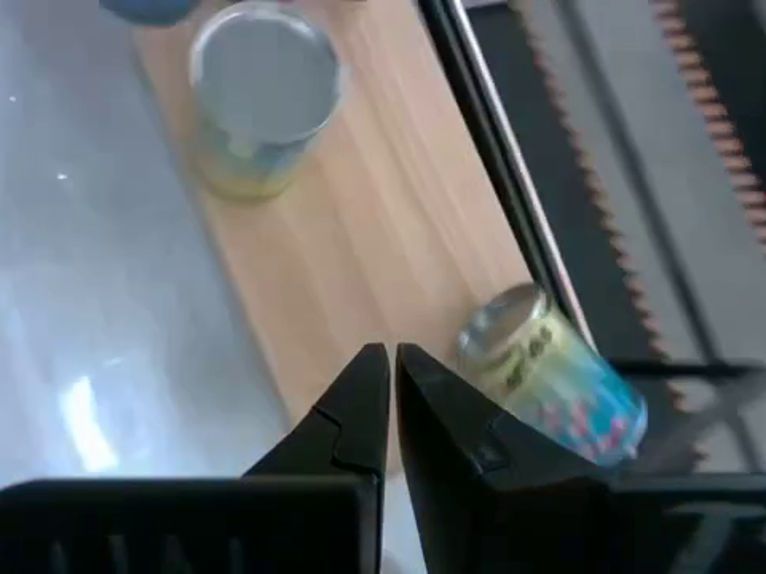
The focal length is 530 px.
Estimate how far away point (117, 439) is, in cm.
32.2
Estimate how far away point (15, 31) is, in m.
0.340
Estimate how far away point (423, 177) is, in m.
0.362
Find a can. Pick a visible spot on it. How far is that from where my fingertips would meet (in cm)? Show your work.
Where the fingertips would meet: at (404, 379), depth ≈ 10.9 cm
Can: at (551, 378), depth ≈ 29.7 cm
Forward = object depth - fingertip depth = 29.7 - 10.9 = 18.8 cm
Right of the fingertips ≈ 10.2 cm
Down from the fingertips ≈ 3.2 cm
Straight-line distance = √(forward² + right² + down²) = √(18.8² + 10.2² + 3.2²) = 21.6 cm
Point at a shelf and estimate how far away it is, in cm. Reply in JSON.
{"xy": [371, 254], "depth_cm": 34.3}
